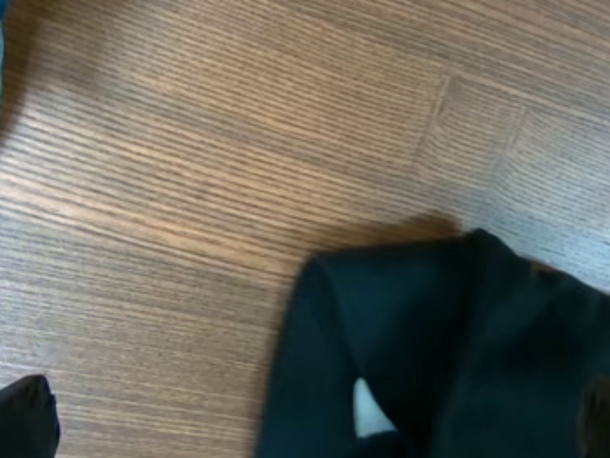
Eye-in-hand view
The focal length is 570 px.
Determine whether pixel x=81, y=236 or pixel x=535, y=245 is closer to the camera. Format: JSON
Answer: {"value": "pixel x=81, y=236"}
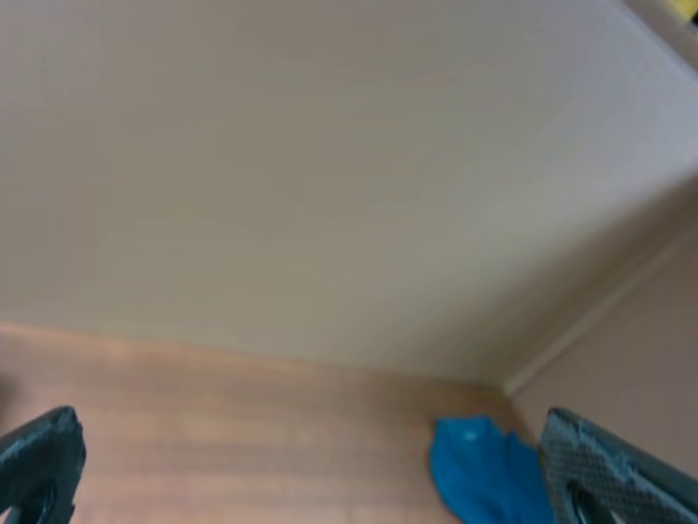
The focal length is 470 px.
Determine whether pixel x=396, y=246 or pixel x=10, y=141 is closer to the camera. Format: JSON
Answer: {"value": "pixel x=10, y=141"}
